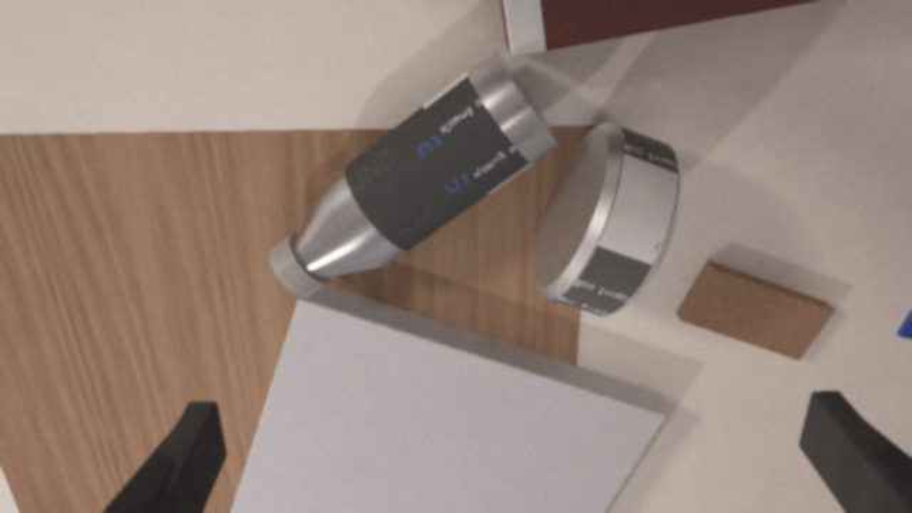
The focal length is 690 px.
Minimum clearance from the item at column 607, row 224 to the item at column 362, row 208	0.5 inches
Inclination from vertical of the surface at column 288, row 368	90 degrees
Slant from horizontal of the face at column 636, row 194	37 degrees
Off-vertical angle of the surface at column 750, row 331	90 degrees
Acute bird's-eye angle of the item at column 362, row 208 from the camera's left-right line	37 degrees
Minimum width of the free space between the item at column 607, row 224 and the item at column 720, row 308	2.4 inches
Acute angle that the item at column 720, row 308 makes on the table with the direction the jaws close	21 degrees
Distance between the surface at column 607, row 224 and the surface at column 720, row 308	5.4 inches
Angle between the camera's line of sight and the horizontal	64 degrees
